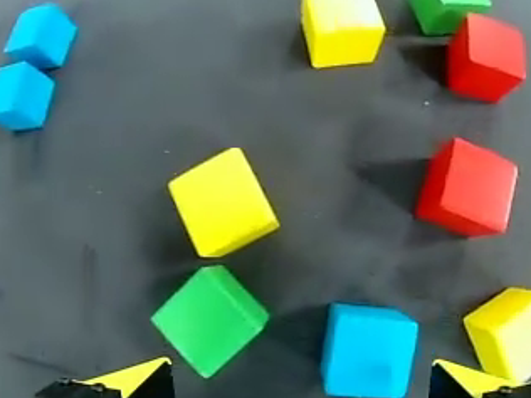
Tell me if the yellow cube at (222,204) would slide into a 60 mm opening without touching the sides.
a) No
b) Yes
b) Yes
Can you tell how far the blue cube at (372,341) is from the camera?
a) 117 mm
b) 197 mm
a) 117 mm
Checking: how far is the yellow cube at (222,204) from the blue cube at (372,341)?
a) 206 mm
b) 71 mm
c) 101 mm
d) 144 mm
b) 71 mm
Depth of the green cube at (210,316) from the viewer?
a) 120 mm
b) 190 mm
a) 120 mm
